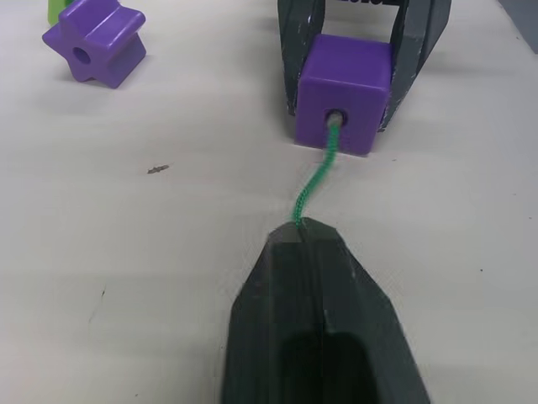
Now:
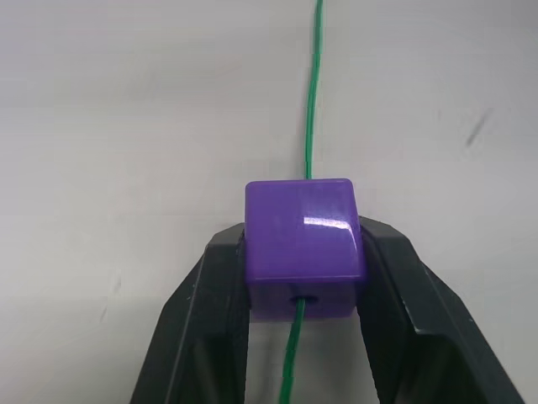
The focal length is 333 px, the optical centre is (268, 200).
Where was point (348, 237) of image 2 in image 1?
moved
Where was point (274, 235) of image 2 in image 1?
moved
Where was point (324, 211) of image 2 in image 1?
moved
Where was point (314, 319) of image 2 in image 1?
moved
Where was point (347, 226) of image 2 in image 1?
moved
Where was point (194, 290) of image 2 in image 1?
on the gripper
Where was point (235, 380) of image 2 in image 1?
on the gripper
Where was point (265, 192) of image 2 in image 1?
moved
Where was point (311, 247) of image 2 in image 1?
moved
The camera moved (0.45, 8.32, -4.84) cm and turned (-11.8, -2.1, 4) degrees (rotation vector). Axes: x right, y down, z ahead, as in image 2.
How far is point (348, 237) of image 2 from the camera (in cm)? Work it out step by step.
Same point in image 1: it moved, so can't triangulate
Estimated depth ≈ 7.6 cm
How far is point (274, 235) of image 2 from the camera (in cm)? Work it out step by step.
Same point in image 1: it moved, so can't triangulate
Estimated depth ≈ 7.8 cm
